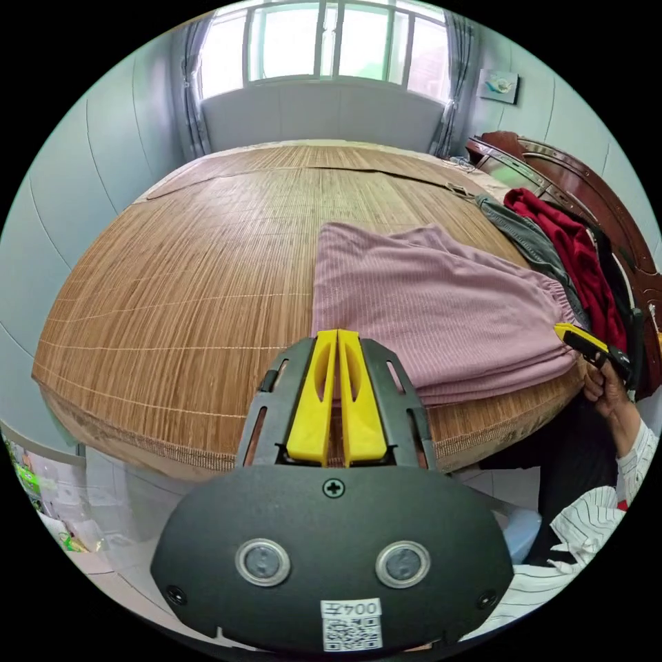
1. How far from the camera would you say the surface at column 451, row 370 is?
17.7 cm.
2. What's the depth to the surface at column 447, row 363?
18.1 cm.
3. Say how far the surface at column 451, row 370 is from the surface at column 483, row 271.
19.3 cm.
